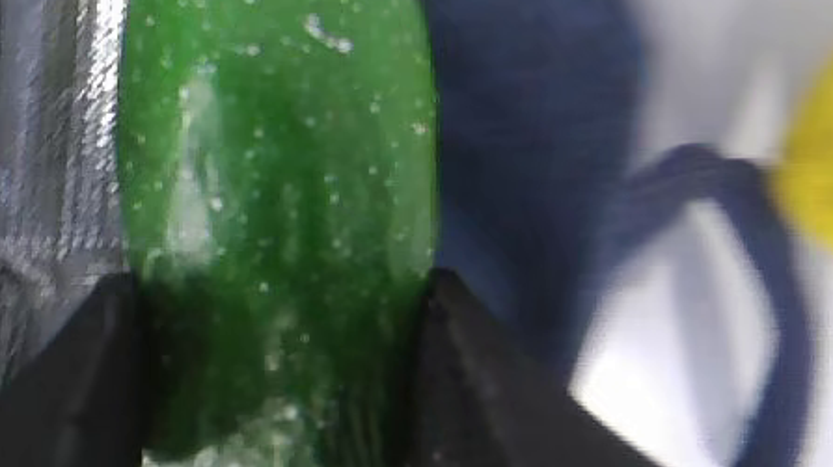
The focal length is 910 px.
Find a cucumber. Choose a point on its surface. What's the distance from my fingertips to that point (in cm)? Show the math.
Where the fingertips would meet: at (274, 333), depth ≈ 12.1 cm
Cucumber: at (282, 105), depth ≈ 10.0 cm
Forward = object depth − fingertip depth = 10.0 − 12.1 = -2.1 cm
Right of the fingertips ≈ 0.1 cm
Down from the fingertips ≈ -3.0 cm
Distance = √(forward² + right² + down²) = √((-2.1)² + 0.1² + (-3.0)²) = 3.7 cm
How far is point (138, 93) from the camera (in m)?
0.109
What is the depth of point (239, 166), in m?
0.101
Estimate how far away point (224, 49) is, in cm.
10.1
